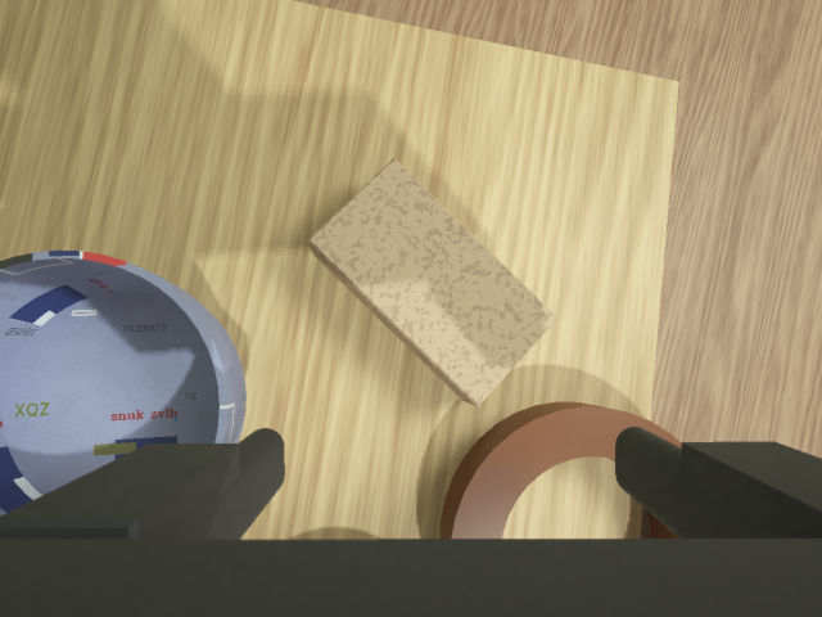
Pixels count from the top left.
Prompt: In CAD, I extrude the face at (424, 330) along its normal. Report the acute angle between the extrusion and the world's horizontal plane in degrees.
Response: 90 deg

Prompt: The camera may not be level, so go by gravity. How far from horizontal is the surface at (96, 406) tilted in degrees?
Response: 0 deg

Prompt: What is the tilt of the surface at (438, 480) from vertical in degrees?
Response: 90 deg

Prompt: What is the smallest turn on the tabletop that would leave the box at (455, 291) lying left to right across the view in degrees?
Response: 44 deg

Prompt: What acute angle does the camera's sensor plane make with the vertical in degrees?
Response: 82 deg

